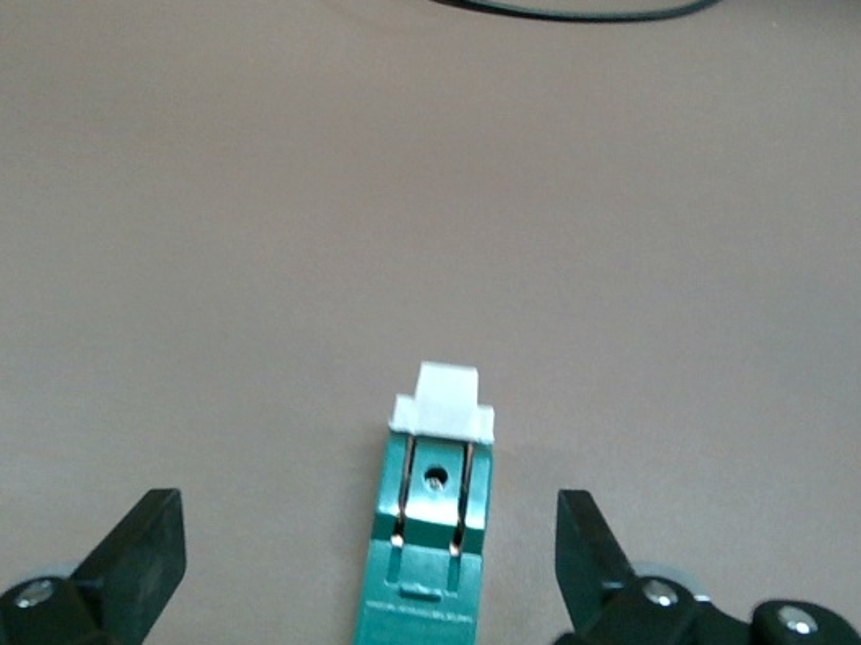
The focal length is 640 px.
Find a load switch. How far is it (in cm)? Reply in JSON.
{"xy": [433, 575], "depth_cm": 22.8}
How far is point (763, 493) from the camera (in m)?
0.279
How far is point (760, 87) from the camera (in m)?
0.411
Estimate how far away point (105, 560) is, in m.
0.117
